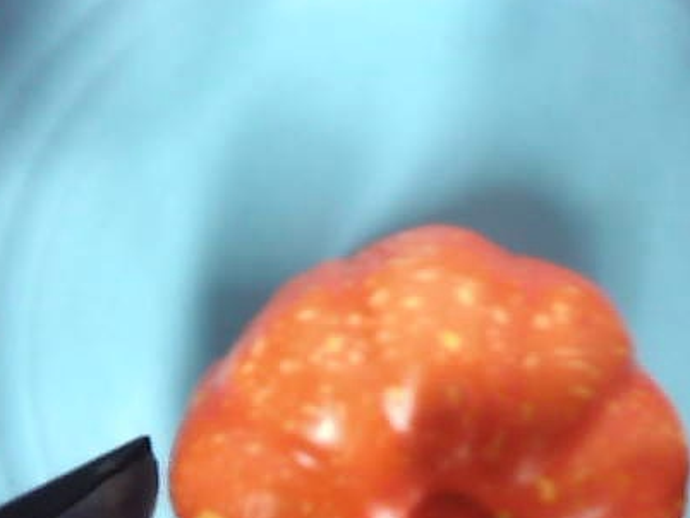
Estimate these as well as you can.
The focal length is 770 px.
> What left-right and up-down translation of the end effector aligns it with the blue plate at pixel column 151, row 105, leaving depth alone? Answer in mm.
54 to the left, 55 up
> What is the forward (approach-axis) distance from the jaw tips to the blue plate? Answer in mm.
40
